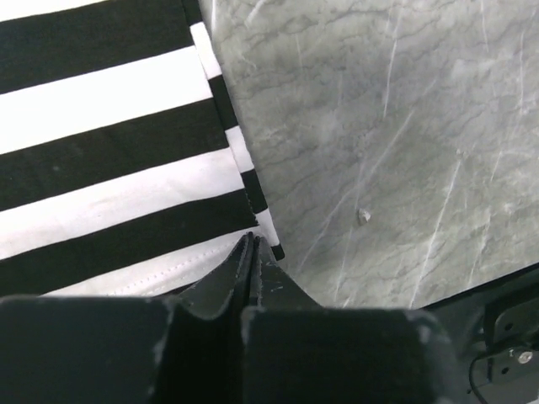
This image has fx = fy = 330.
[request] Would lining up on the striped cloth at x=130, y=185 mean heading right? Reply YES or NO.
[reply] NO
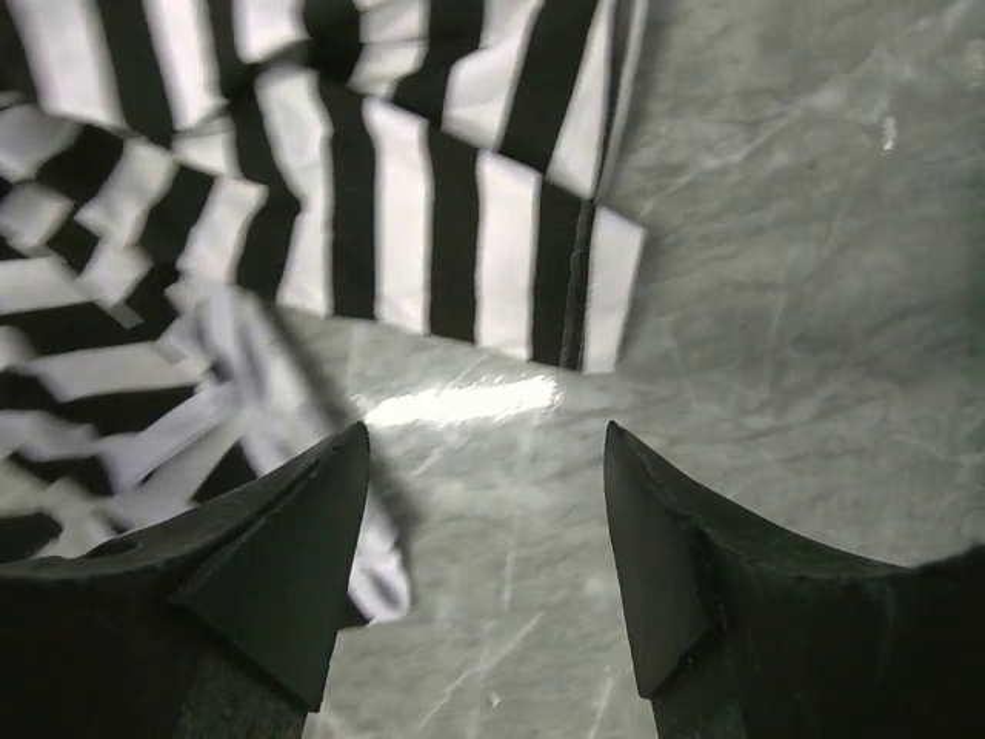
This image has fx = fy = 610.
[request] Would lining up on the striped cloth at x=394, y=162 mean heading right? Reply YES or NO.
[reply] NO
